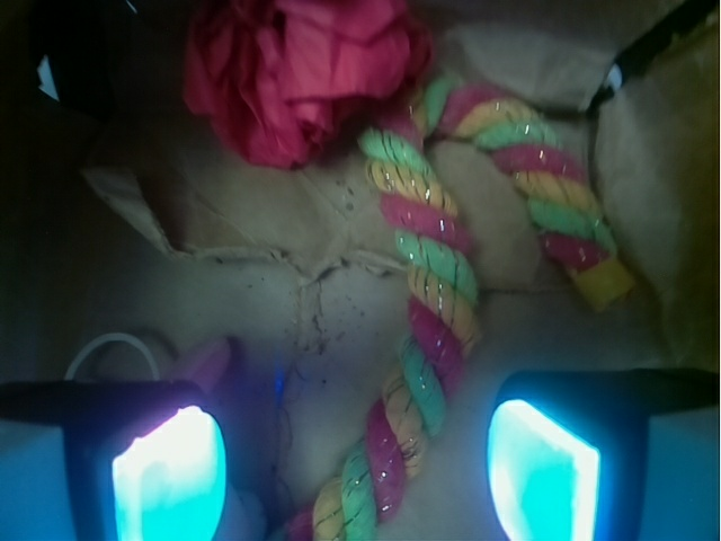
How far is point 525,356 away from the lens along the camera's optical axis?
111 millimetres

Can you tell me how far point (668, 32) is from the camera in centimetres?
8.2

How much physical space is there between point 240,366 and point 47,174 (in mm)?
83

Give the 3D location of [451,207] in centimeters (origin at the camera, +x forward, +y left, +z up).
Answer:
(10.2, -3.0, 1.9)

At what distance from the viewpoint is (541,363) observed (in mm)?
110

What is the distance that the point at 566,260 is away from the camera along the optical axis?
0.11 meters

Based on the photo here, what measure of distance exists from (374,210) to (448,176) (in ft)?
0.10

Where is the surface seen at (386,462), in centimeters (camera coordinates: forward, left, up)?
(9.0, -1.1, -4.6)

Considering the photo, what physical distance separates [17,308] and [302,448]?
0.301 ft

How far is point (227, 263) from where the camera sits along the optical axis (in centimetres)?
11.9

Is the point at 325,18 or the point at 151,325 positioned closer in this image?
the point at 325,18

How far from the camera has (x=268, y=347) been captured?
11.5 cm

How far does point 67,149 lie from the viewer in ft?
0.36

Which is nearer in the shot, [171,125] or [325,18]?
[325,18]

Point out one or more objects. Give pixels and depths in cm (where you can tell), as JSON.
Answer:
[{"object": "rope", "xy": [433, 306]}, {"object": "red wad", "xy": [299, 67], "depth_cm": 8.1}]

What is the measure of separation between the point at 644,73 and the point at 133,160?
6.02 inches

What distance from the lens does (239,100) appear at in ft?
0.31

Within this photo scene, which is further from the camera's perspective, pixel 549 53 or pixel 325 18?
pixel 549 53
